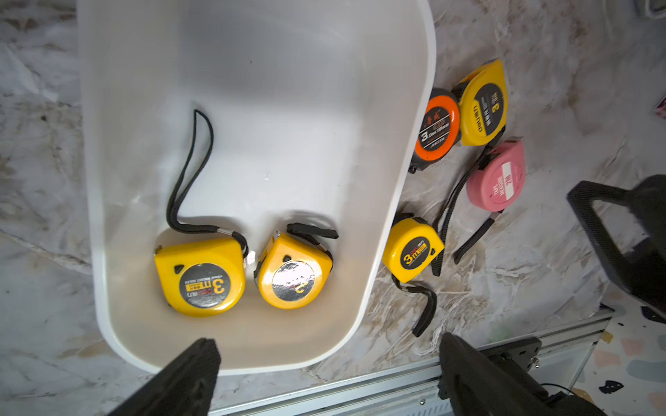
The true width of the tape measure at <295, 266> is 5.8 centimetres.
